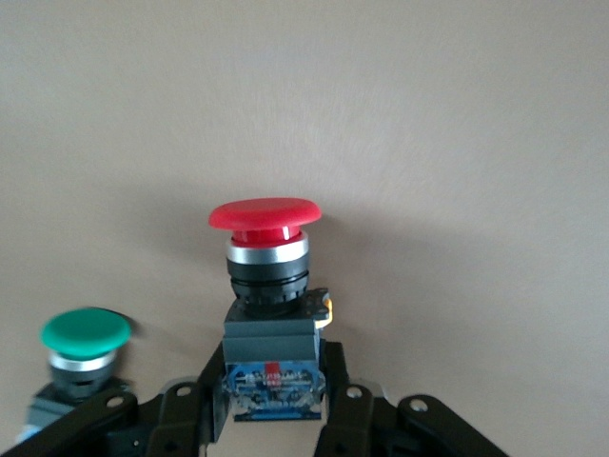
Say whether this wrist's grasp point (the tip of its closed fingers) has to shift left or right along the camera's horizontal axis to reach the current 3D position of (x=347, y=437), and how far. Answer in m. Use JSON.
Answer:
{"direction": "right", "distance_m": 0.021}

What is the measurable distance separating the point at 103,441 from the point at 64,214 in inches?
5.57

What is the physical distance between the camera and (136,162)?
0.192m

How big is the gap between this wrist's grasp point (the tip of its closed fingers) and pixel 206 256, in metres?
0.070

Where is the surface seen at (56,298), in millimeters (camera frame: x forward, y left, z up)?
(203, 139, -38)

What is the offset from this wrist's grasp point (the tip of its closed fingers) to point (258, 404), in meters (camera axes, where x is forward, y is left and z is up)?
(-0.034, 0.006, -0.002)

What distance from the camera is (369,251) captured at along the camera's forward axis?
192 mm

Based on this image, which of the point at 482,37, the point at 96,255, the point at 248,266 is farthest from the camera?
the point at 96,255

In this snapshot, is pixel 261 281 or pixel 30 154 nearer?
pixel 261 281

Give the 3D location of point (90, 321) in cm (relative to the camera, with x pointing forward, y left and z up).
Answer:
(18.8, 11.1, -4.7)

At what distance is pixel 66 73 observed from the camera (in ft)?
0.617

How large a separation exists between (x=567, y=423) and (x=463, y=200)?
0.135 metres

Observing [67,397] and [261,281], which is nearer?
[261,281]

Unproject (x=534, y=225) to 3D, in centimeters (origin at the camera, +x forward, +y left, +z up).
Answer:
(18.6, -11.6, 0.2)

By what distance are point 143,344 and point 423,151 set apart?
0.600 ft

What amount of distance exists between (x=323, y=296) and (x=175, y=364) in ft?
0.376

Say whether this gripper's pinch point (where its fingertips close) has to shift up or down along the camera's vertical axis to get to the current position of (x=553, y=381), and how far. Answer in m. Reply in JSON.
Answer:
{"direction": "down", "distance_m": 0.021}

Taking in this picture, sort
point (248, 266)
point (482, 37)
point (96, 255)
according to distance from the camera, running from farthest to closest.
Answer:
point (96, 255)
point (482, 37)
point (248, 266)

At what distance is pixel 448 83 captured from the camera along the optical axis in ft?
0.588

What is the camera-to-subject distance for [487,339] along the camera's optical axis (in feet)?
0.638

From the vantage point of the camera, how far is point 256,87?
18.4cm

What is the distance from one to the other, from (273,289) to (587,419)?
197 mm

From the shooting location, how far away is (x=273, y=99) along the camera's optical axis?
18.5 cm

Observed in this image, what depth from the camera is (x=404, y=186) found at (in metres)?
0.187

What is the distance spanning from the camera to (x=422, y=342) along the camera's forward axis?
196 mm

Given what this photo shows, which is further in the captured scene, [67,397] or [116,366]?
[116,366]

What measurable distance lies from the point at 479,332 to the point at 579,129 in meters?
0.113
